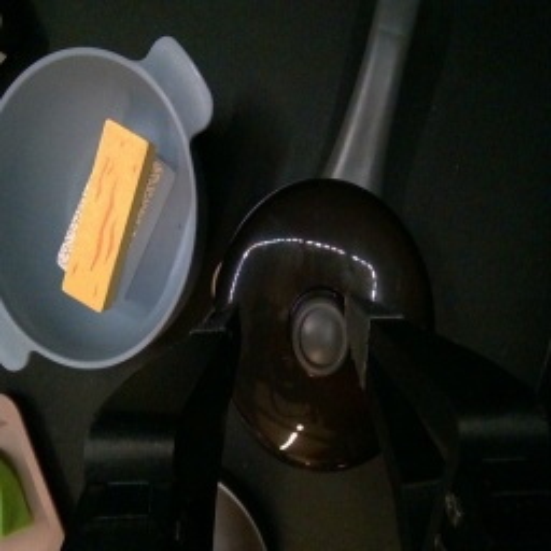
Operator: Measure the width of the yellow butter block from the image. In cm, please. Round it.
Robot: 3 cm.
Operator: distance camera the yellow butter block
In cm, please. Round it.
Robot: 18 cm.
